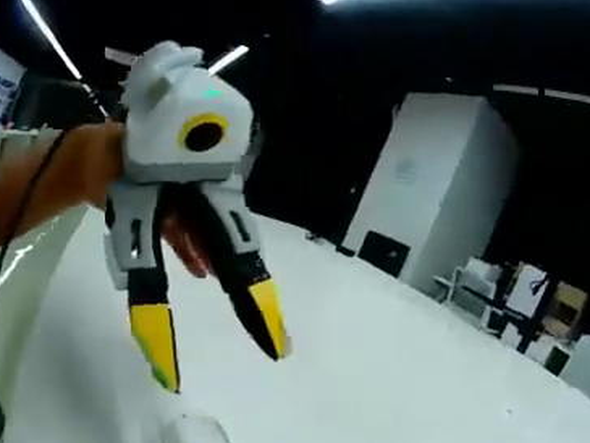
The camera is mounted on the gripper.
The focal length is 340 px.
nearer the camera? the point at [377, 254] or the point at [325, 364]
That would be the point at [325, 364].
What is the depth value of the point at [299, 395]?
About 29.5 centimeters.
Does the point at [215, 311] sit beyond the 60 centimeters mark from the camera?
No.
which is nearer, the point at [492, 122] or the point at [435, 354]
The point at [435, 354] is nearer.
